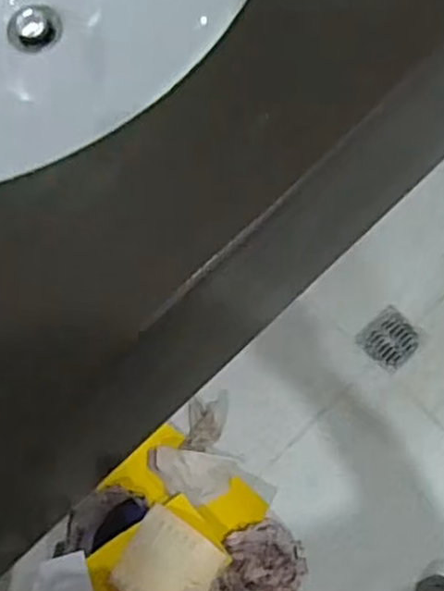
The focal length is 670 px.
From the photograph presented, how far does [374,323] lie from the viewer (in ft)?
4.157

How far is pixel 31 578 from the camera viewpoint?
3.925ft

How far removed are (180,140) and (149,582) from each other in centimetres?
85.3

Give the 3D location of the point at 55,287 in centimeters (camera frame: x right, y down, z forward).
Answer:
(-12.2, -0.2, 54.8)

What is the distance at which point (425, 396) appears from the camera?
1.242 meters

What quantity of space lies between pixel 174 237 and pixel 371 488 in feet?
2.674

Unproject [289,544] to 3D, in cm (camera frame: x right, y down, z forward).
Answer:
(12.0, 44.8, 115.7)

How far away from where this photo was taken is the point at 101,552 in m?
1.178

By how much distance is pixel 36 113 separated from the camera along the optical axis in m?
0.761

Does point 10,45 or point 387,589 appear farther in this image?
point 387,589

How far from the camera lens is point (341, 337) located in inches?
49.26

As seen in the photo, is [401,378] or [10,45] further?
[401,378]

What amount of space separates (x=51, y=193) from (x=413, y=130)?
31.5 cm

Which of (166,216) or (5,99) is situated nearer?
(166,216)

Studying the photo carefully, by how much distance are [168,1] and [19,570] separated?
0.990m

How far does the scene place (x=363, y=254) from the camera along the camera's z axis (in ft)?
4.139

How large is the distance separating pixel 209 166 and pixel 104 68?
0.954 ft

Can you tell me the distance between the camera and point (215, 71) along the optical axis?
524 mm

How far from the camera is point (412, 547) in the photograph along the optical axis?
3.689 ft

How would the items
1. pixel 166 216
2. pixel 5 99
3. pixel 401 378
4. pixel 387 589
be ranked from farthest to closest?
pixel 401 378
pixel 387 589
pixel 5 99
pixel 166 216

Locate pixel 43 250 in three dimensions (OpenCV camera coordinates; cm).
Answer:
(-12.9, -2.9, 54.7)

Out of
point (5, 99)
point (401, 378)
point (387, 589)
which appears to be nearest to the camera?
point (5, 99)

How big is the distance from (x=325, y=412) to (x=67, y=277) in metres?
0.789
